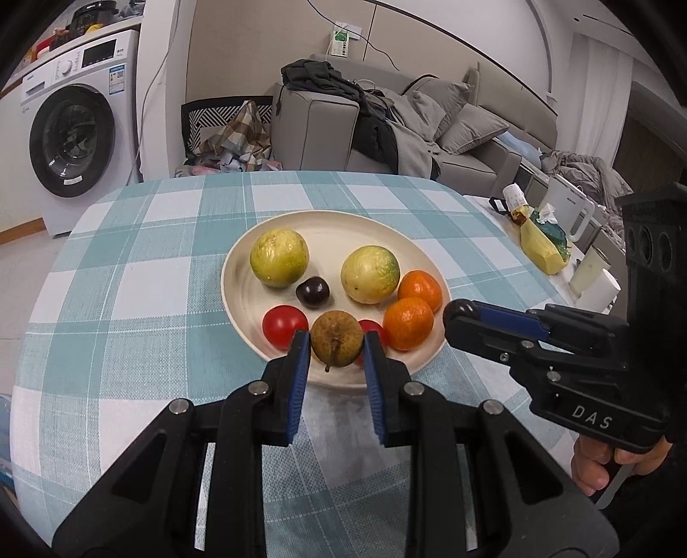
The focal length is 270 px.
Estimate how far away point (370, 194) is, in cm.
40.5
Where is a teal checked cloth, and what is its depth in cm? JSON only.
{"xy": [128, 292], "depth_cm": 18.8}
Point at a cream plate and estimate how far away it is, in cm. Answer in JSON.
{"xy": [241, 274], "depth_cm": 21.8}
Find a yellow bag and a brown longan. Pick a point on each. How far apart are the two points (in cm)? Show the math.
Yellow bag: pixel (541, 249), depth ≈ 50.1 cm
Brown longan: pixel (337, 338), depth ≈ 11.4 cm
Gap across the image ≈ 50.9 cm
Depth gap = 50.1 − 11.4 = 38.7 cm
Total distance = √(gap across the image² + depth gap²) = √(50.9² + 38.7²) = 63.9 cm
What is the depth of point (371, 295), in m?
0.205
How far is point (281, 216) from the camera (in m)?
0.265
